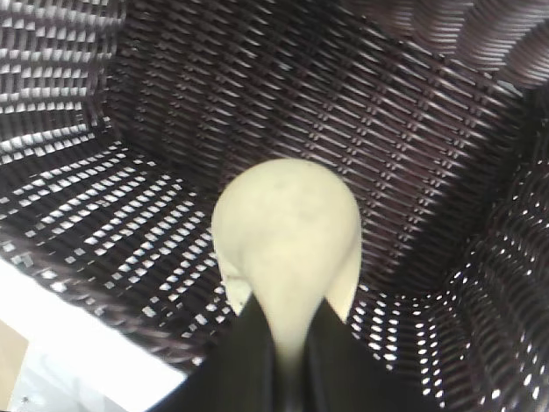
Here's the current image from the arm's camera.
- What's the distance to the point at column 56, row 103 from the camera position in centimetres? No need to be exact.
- 24 cm
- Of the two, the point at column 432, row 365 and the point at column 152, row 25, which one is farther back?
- The point at column 152, row 25
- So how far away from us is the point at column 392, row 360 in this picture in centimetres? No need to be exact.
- 22 cm
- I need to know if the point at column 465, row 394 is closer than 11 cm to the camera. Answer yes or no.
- No
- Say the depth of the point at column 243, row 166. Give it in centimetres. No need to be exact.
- 25 cm
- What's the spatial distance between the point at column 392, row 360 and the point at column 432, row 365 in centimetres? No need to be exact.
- 2 cm
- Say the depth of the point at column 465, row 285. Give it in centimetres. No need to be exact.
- 22 cm
